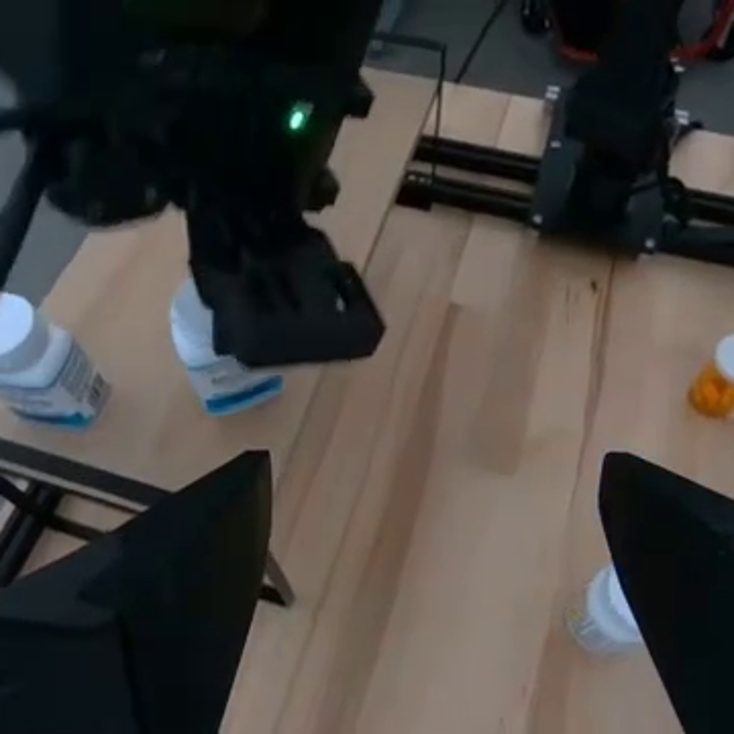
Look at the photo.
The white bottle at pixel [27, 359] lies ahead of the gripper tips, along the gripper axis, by 8.6 in.
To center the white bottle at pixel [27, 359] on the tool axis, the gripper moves 7.6 in left and 2.0 in down.
